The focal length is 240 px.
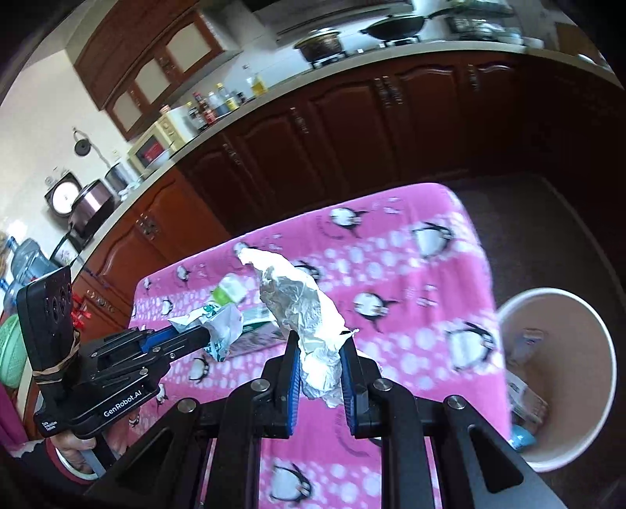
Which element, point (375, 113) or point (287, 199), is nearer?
point (375, 113)

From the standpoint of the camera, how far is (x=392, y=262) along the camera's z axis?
0.301 meters

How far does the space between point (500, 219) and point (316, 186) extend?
0.963 m

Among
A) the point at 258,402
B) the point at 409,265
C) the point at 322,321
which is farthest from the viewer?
the point at 409,265

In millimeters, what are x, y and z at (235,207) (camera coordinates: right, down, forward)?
(-488, -434, 1386)

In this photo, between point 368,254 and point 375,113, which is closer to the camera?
point 368,254

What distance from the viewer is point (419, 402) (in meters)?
0.070

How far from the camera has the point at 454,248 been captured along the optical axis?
25.9 cm

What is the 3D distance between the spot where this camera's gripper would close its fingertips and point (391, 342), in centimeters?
14.2

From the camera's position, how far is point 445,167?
1.007 meters

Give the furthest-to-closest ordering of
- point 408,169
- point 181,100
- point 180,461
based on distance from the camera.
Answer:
point 181,100 > point 408,169 > point 180,461

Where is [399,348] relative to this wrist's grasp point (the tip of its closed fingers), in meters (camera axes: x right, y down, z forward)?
(0.087, 0.037, 0.105)

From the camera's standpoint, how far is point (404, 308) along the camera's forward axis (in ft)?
0.853

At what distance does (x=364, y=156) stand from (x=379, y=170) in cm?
10.9

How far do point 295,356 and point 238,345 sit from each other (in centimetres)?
23.1

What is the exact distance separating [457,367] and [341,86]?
1.086 meters

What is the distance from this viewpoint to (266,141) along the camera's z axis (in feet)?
3.405

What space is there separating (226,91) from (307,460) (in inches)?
68.94

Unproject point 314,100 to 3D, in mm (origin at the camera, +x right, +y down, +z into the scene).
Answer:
(-4, -787, 855)

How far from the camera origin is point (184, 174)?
1.208 meters

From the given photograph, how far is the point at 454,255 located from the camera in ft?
0.840

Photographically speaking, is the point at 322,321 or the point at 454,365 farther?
the point at 454,365

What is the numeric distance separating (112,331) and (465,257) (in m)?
1.184

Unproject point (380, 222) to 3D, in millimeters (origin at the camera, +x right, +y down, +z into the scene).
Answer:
(92, -78, 323)

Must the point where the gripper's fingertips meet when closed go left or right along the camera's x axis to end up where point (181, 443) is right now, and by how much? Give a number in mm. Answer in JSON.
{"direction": "left", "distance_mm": 38}

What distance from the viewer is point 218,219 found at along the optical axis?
1.460 metres

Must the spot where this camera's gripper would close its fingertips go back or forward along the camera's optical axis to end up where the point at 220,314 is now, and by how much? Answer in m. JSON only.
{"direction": "forward", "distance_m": 0.068}
